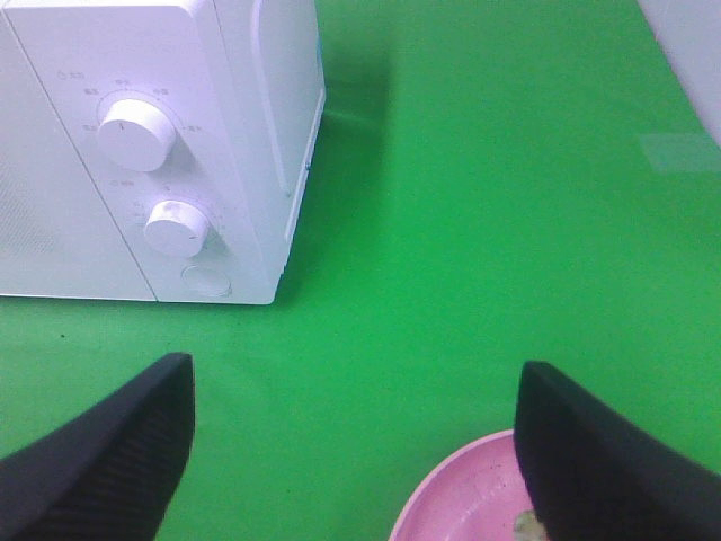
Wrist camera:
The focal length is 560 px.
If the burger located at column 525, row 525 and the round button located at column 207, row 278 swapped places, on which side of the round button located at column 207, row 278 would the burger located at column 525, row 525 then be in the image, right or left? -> left
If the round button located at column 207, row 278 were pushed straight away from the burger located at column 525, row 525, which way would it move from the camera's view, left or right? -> left
